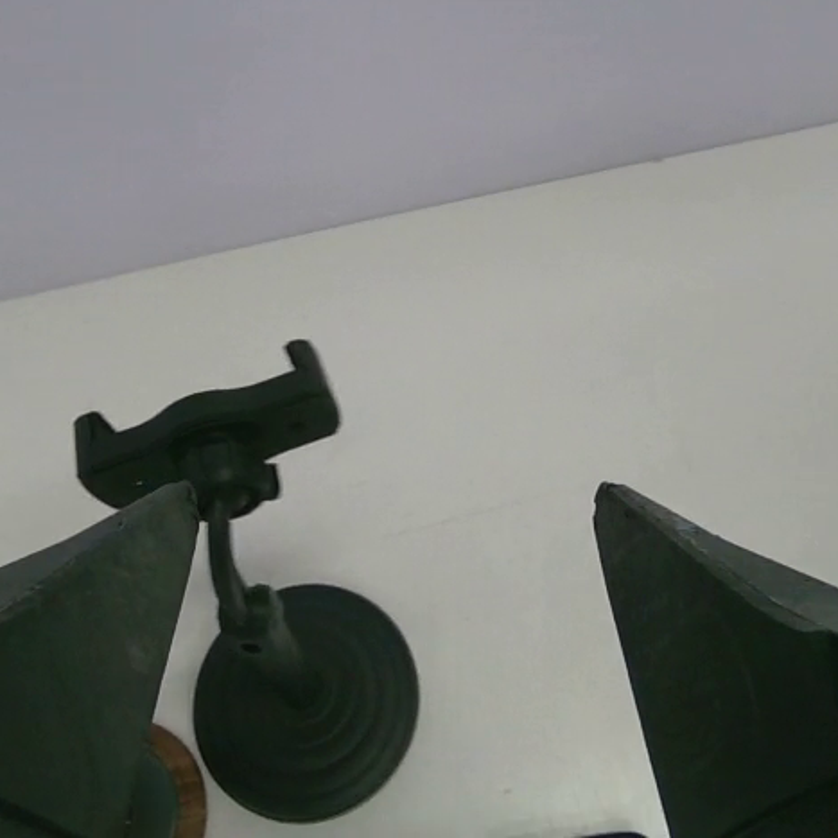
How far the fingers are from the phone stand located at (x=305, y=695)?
approx. 212 mm
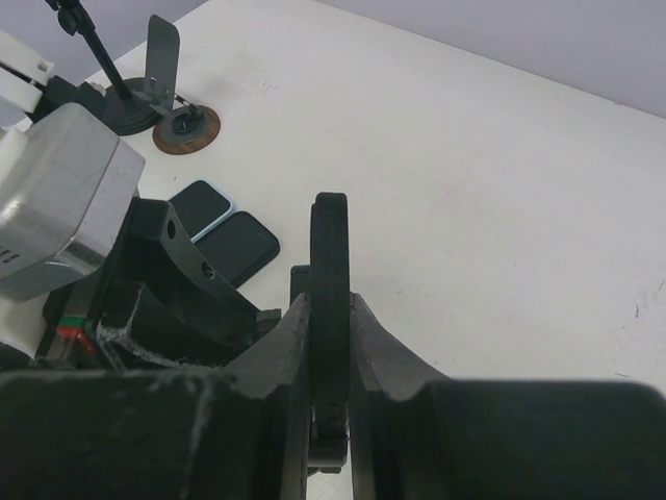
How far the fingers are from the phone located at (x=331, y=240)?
approx. 31 mm
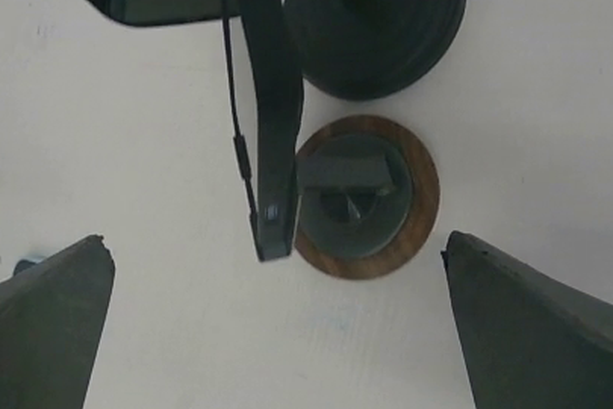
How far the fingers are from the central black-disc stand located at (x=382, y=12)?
approx. 219 mm
